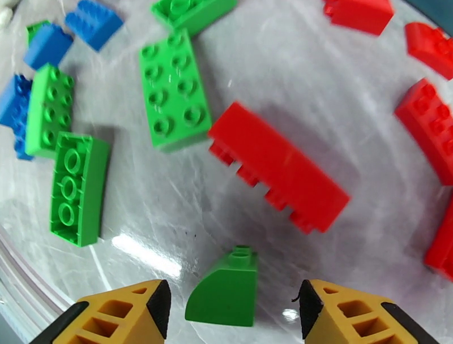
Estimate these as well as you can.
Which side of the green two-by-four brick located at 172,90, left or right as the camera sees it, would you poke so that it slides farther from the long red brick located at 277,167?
right
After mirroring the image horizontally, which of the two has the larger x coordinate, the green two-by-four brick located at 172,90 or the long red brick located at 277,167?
the green two-by-four brick
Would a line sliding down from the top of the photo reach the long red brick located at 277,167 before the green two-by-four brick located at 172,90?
no
